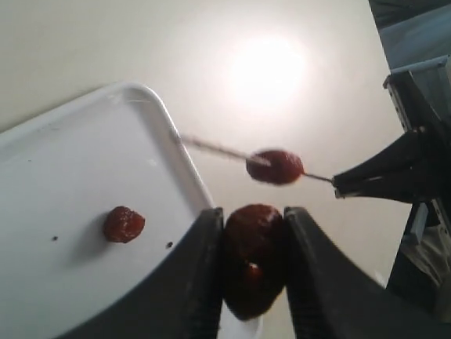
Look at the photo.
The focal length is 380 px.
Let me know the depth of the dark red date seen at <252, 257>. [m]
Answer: Its depth is about 0.099 meters.
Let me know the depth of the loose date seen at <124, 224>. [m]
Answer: Its depth is about 0.254 meters.
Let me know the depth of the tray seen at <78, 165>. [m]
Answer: Its depth is about 0.255 meters.
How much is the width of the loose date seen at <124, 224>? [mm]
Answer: Around 24 millimeters, I'd say.
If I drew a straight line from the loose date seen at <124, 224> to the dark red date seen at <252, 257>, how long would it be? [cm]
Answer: I'd say 17.8 centimeters.
